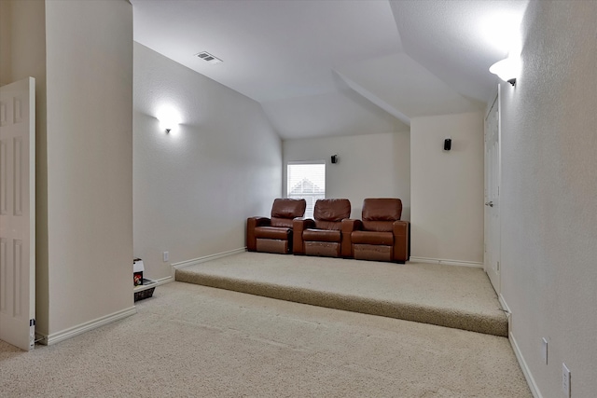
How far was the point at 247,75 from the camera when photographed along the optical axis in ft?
15.0

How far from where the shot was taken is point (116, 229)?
2.82m

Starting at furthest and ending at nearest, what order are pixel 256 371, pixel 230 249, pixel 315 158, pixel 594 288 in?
pixel 315 158 > pixel 230 249 > pixel 256 371 > pixel 594 288

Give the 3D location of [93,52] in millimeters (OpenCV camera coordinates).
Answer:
(-1667, -1192, 2668)

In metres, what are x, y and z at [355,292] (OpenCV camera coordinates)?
(0.56, 0.90, 3.18)

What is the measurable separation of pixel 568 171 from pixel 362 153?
4.78 metres

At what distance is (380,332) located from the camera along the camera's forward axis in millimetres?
2590

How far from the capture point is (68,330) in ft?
8.12

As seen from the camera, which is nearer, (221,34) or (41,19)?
(41,19)

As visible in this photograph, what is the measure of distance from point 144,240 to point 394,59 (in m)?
3.58

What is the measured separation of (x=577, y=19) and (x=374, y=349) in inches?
82.1

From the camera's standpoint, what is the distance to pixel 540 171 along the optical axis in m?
1.69

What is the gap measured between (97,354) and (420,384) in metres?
2.08

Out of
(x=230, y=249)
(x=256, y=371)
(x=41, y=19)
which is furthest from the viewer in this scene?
(x=230, y=249)

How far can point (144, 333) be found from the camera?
2.55m

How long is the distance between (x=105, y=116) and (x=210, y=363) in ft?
6.99

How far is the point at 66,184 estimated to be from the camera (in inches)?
97.5

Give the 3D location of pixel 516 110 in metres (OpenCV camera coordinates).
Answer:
(1.49, -0.61, 2.24)

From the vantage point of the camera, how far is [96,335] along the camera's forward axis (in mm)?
2514

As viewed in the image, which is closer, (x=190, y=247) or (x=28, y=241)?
(x=28, y=241)

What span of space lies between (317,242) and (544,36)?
12.6 feet

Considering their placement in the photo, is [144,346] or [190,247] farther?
[190,247]

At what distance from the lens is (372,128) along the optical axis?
5844mm
